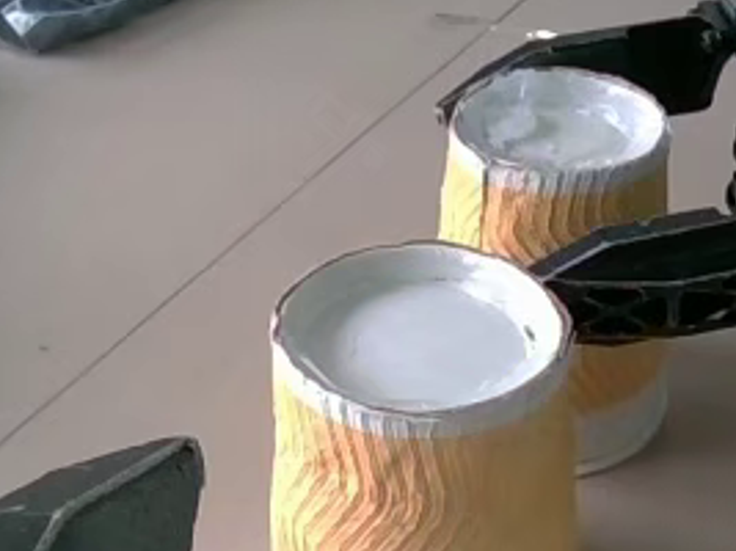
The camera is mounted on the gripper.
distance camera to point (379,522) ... 20 cm
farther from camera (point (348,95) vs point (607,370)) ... Point (348,95)
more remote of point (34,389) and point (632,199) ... Point (34,389)
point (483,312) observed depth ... 21 cm
